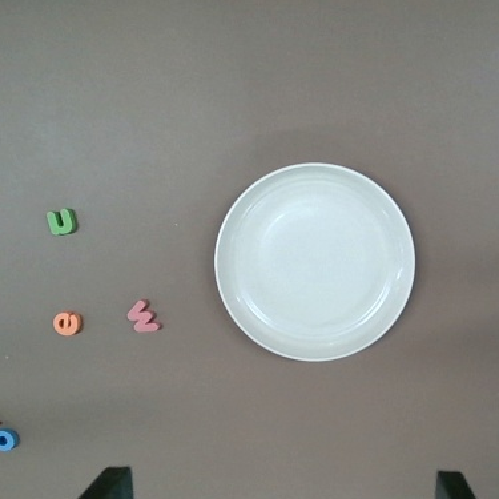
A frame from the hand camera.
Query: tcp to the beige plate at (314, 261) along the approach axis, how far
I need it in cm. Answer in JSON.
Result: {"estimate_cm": 37.5}
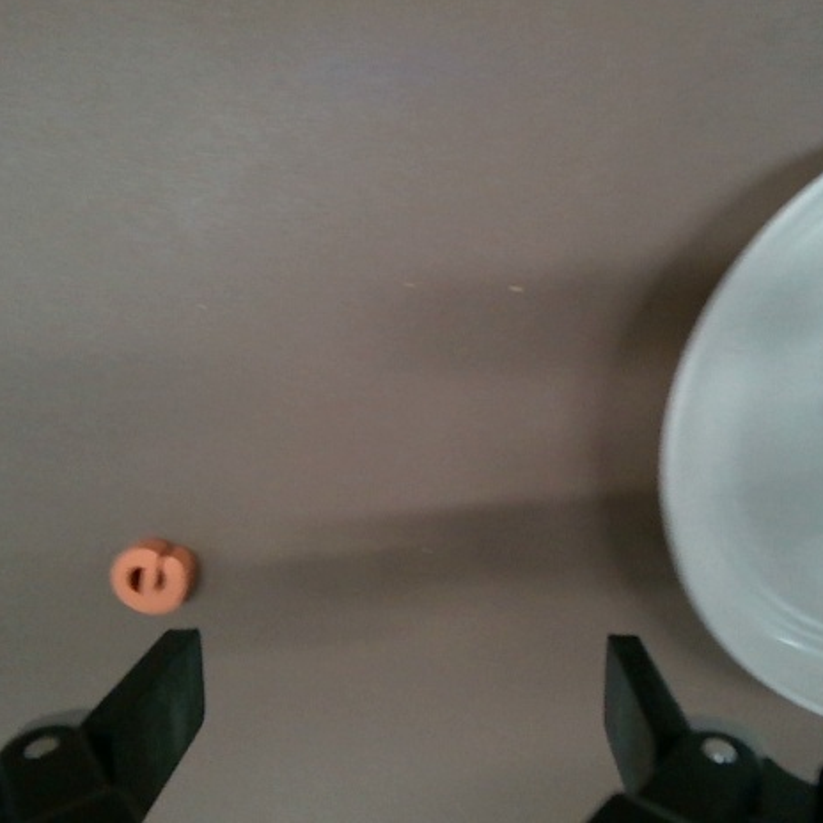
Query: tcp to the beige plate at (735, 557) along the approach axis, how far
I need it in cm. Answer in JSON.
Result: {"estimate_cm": 6.0}
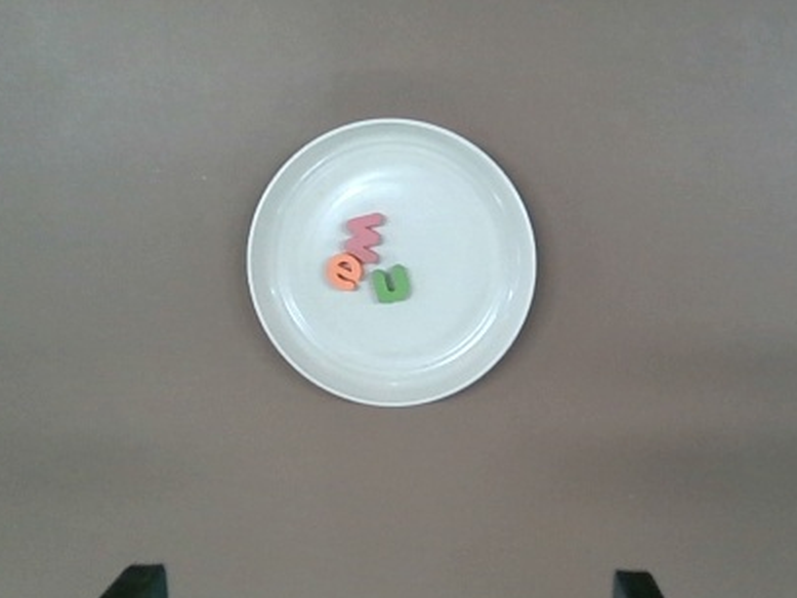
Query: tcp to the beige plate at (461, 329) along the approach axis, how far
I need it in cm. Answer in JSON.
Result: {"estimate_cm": 38.6}
